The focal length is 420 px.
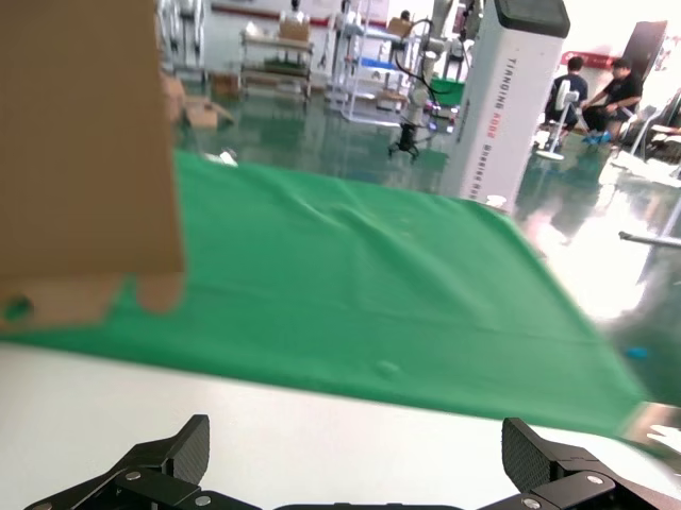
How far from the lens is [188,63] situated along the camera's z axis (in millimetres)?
3593

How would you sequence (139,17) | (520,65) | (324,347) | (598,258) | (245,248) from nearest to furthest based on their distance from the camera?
(139,17)
(324,347)
(245,248)
(520,65)
(598,258)

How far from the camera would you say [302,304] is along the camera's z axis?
0.419 metres

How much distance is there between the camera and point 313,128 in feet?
9.873

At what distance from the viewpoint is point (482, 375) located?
1.200ft

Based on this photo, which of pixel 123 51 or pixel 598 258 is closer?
pixel 123 51

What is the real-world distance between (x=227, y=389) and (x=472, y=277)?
0.322 m

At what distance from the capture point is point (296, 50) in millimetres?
3160

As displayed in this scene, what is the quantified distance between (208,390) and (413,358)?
0.577 feet

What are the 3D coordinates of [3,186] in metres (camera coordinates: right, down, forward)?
(-0.251, -0.052, 0.305)

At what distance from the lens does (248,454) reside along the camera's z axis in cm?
27.3

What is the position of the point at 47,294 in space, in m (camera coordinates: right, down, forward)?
(-0.253, 0.032, 0.353)

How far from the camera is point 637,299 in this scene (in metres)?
1.755

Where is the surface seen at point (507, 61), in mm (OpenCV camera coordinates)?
(486, -580, 1223)

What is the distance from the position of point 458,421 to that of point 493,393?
0.048 meters

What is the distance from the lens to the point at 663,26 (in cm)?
327.2

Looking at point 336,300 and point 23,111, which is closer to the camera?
point 23,111

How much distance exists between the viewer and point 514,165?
4.511 ft

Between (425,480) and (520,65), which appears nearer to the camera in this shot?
(425,480)

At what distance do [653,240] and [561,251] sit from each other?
0.718 m

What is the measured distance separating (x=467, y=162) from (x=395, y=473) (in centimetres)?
124.7

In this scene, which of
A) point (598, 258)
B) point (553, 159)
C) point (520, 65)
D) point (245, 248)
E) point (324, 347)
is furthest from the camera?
point (553, 159)

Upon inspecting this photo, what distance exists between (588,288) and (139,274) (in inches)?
73.49
